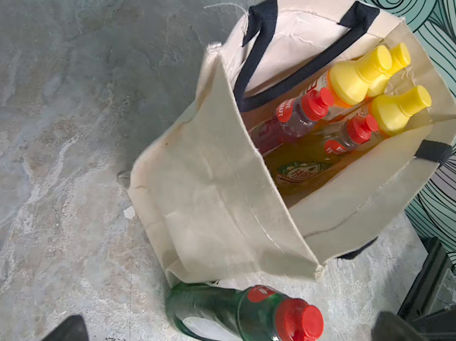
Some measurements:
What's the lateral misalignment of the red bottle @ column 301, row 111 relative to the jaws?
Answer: 8.0 cm to the right
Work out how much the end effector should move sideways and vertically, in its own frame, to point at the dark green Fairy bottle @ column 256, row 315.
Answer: 2.1 cm to the right, then 11.7 cm down
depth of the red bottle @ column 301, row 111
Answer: roughly 31.8 cm
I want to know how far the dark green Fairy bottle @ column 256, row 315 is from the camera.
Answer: roughly 22.7 cm
